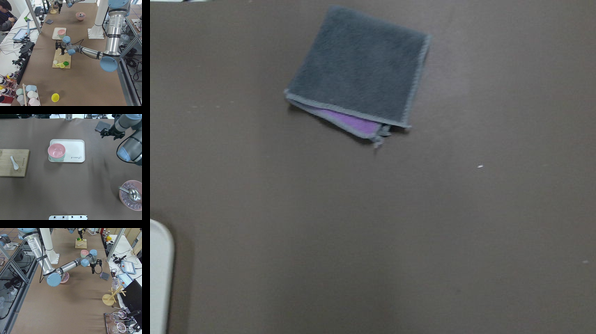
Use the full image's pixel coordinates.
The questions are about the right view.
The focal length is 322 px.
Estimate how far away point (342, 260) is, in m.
0.327
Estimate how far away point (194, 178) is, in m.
0.355
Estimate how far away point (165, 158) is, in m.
0.356
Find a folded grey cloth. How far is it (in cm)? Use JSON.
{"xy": [358, 65], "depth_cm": 37.0}
